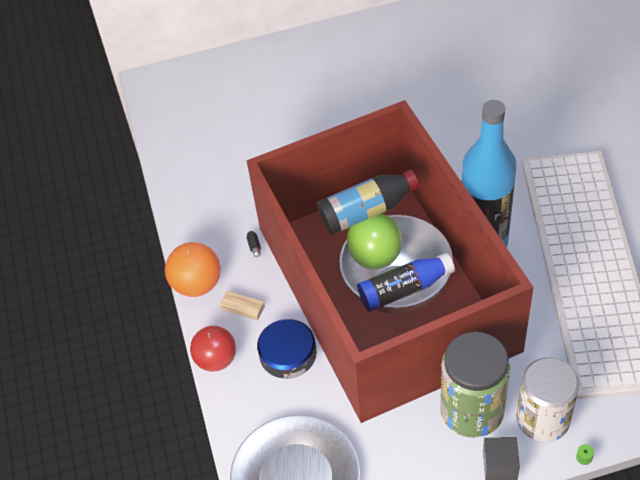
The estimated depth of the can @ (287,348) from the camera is 1.59 m.
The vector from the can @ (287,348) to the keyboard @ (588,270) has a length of 0.47 m.
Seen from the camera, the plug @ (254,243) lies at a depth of 1.72 m.
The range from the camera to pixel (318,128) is 1.88 m.
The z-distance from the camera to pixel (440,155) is 1.60 m.
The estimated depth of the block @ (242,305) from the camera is 1.66 m.
